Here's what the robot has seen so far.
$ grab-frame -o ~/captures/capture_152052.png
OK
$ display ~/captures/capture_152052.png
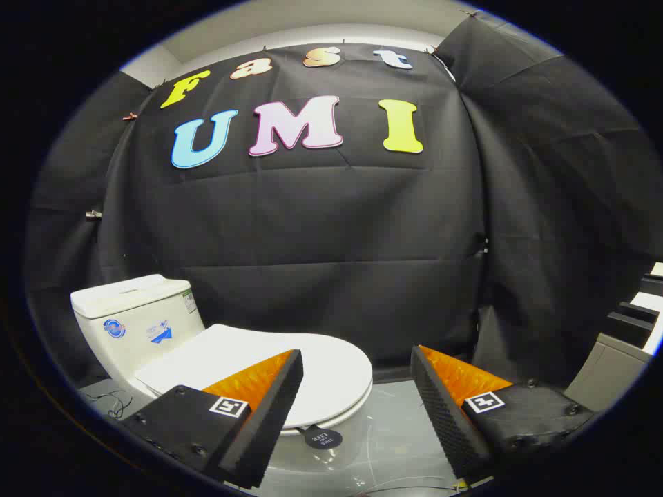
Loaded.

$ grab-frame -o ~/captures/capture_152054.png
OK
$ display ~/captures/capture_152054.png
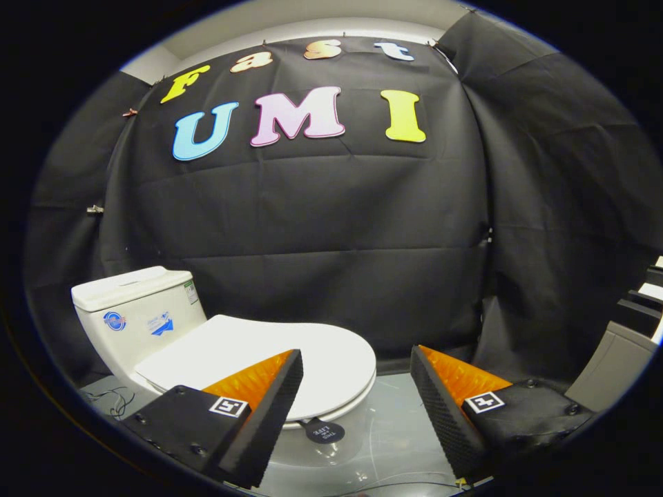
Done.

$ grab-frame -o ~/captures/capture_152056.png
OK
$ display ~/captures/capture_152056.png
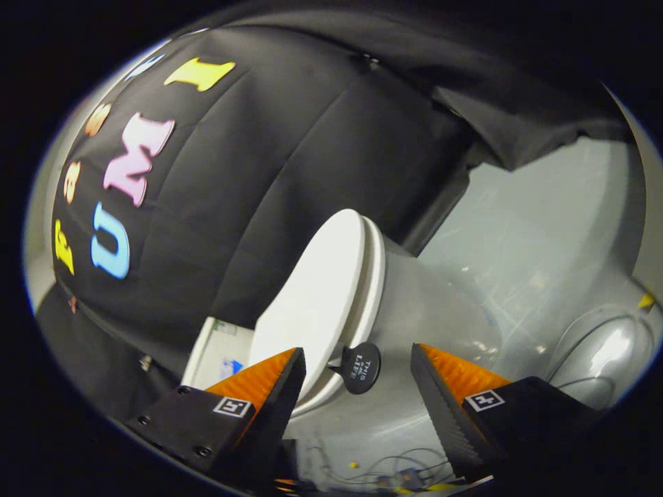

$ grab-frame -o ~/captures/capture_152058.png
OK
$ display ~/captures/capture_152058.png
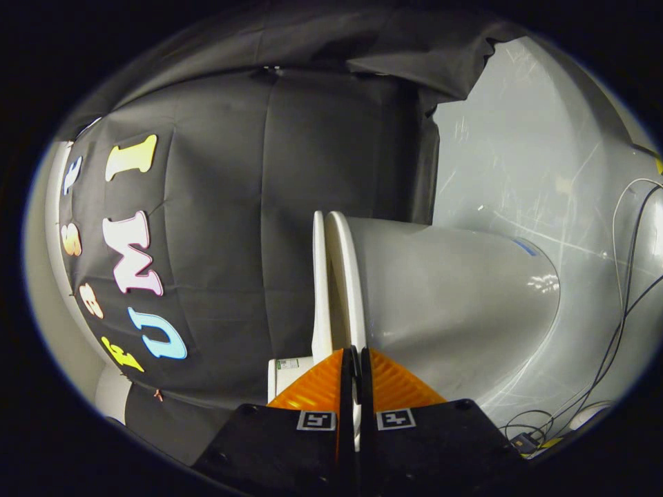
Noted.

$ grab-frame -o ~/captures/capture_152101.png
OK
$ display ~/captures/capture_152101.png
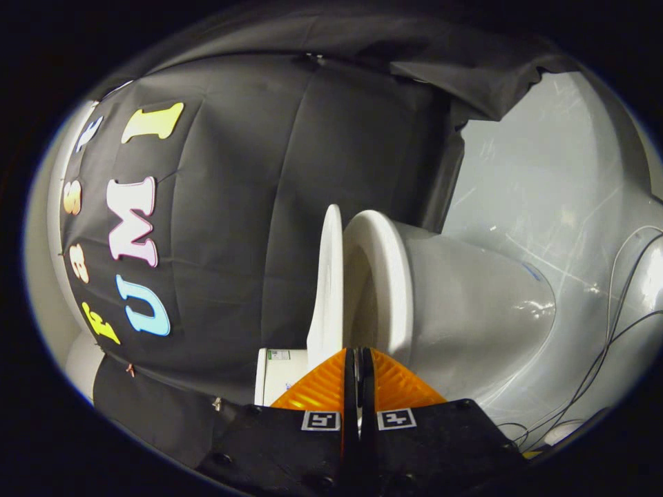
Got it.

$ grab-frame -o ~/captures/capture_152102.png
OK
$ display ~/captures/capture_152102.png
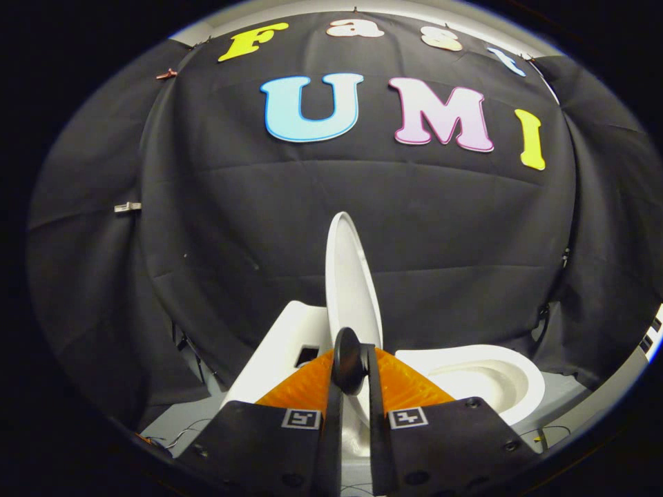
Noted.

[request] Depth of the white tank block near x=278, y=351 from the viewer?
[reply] approx. 31.4cm
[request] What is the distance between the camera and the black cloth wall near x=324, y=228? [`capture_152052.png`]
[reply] approx. 76.8cm
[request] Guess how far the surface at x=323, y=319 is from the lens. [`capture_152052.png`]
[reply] approx. 76.8cm
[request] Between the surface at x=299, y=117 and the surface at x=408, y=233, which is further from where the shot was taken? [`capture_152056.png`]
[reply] the surface at x=408, y=233
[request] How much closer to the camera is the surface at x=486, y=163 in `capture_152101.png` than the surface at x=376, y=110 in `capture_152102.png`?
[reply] 10.1cm
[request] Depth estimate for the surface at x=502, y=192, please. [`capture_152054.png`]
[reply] approx. 65.6cm
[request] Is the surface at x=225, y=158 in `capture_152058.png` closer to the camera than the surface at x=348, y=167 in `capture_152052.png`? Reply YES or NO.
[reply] YES
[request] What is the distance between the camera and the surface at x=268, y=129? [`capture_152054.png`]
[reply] approx. 74.3cm
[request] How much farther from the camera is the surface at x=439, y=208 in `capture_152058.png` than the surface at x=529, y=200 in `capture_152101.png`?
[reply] 26.9cm
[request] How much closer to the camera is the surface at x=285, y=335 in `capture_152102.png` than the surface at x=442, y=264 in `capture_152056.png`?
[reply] 20.1cm
